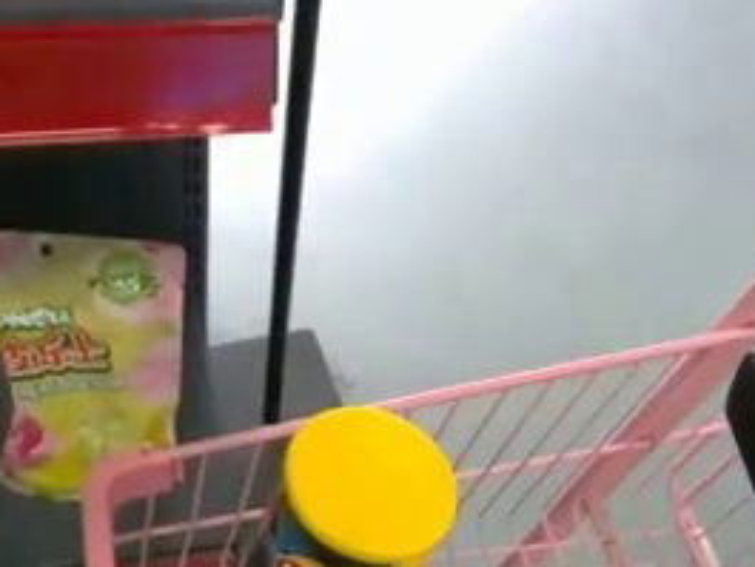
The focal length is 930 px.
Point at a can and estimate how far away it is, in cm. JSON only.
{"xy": [357, 528], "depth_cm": 33.7}
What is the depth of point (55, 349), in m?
0.59
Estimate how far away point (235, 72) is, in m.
0.32
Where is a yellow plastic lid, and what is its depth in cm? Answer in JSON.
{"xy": [368, 474], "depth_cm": 34.7}
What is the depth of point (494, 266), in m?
1.59
